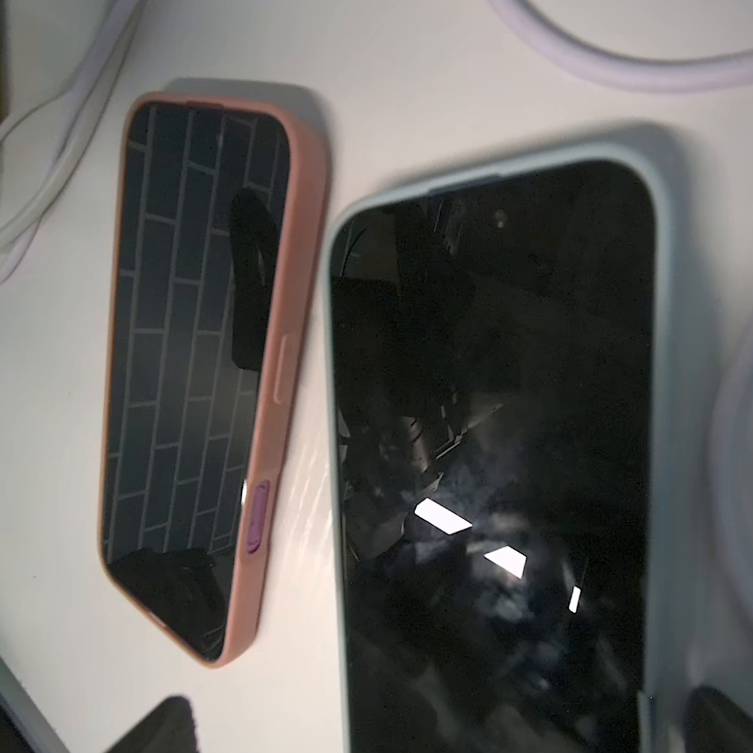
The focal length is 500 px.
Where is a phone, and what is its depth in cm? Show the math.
Location: (223, 161)
Edge pixels: (175, 638), (232, 99)
Span in the image = √((232 − 175)² + (638 − 99)²) = 542 px
Real span ≈ 14.3 cm
Depth = focal length × real span ÷ span in the image = 500 × 14.3 ÷ 542 = 13.2 cm
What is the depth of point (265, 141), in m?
0.118
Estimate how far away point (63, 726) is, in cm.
22.5
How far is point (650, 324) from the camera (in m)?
0.081
